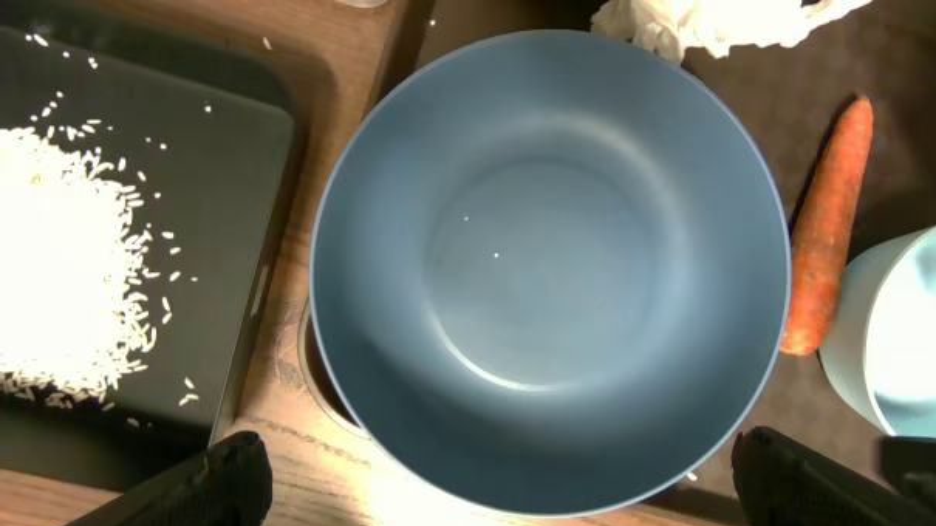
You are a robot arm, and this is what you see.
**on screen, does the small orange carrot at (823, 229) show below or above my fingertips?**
Above.

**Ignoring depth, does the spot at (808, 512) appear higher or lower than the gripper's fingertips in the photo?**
Lower.

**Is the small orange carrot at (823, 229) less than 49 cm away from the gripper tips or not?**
Yes.

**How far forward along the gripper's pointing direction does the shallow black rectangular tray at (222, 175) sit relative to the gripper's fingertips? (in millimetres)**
165

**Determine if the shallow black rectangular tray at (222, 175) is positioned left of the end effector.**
Yes.

